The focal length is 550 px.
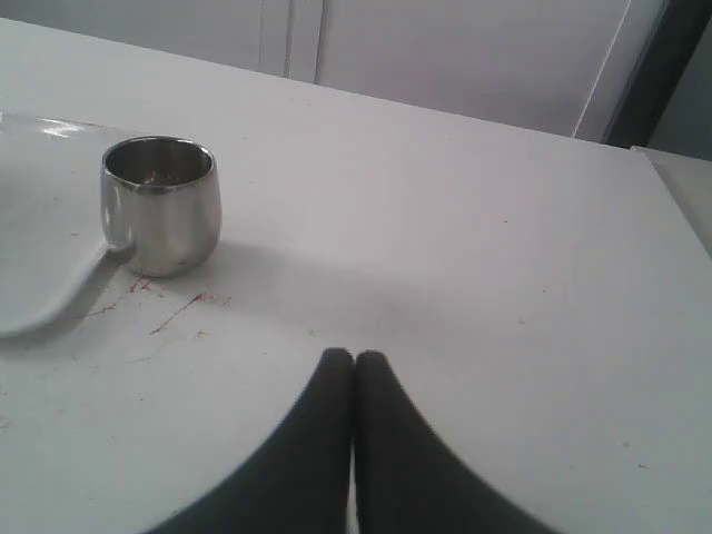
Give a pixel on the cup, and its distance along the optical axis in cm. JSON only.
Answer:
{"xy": [160, 206], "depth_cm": 34.7}

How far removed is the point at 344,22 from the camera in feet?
3.364

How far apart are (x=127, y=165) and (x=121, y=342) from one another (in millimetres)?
120

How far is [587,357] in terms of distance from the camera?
0.381 m

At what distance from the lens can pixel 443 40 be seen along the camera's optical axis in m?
1.021

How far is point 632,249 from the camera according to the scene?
0.506m

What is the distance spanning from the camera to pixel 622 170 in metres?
0.647

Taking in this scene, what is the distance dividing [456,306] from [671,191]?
14.90 inches

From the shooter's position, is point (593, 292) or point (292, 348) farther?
point (593, 292)

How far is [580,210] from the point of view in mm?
553

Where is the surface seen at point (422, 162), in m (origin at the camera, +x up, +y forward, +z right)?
(0.085, 0.599, 0.074)

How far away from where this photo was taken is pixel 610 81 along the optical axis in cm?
102.1

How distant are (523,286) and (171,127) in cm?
39.6

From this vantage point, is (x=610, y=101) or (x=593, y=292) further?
(x=610, y=101)

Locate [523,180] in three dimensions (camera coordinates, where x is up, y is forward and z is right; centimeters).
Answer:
(6.5, 59.5, 18.2)

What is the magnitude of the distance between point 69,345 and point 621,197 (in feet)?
1.754

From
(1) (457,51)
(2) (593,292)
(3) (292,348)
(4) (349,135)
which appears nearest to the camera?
(3) (292,348)

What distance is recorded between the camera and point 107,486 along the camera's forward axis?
0.874 feet
